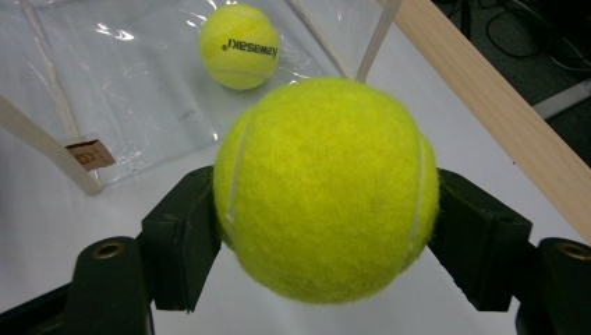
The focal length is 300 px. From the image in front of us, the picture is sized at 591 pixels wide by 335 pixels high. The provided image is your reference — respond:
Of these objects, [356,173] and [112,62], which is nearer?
[356,173]

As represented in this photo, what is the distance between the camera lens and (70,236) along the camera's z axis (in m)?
0.211

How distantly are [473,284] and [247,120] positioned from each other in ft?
0.222

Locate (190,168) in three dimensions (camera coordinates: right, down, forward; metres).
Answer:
(-0.083, 0.001, 0.241)

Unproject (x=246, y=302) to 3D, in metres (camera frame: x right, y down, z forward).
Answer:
(-0.034, 0.093, 0.208)

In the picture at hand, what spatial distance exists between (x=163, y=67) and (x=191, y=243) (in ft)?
0.836

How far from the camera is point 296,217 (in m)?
0.066

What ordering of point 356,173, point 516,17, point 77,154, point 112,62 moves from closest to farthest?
1. point 356,173
2. point 77,154
3. point 112,62
4. point 516,17

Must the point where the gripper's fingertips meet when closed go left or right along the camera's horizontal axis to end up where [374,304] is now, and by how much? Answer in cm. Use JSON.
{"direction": "right", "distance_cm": 4.8}

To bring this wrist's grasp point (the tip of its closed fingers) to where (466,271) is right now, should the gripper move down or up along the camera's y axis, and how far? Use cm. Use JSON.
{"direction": "down", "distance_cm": 2.0}

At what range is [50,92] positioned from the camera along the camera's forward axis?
253mm

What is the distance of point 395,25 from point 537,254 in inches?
13.20

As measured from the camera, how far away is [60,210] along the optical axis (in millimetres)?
217

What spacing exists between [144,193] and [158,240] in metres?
0.185

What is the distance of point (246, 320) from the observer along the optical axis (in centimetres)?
20.3

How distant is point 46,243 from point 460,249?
0.252m

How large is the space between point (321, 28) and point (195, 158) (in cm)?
19.1

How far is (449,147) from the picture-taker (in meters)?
0.281

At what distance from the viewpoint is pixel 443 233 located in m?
0.085

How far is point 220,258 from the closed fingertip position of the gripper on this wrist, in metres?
0.135

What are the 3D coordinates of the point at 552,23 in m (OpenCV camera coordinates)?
(1.146, -0.640, 1.340)

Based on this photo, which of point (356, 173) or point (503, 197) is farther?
point (503, 197)

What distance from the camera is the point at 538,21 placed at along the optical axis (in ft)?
4.604

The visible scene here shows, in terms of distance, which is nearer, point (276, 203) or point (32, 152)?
point (276, 203)

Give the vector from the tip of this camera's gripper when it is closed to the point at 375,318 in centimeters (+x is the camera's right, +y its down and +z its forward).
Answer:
(4.8, 10.1, 10.1)

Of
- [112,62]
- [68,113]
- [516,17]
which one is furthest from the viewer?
[516,17]

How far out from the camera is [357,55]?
311mm
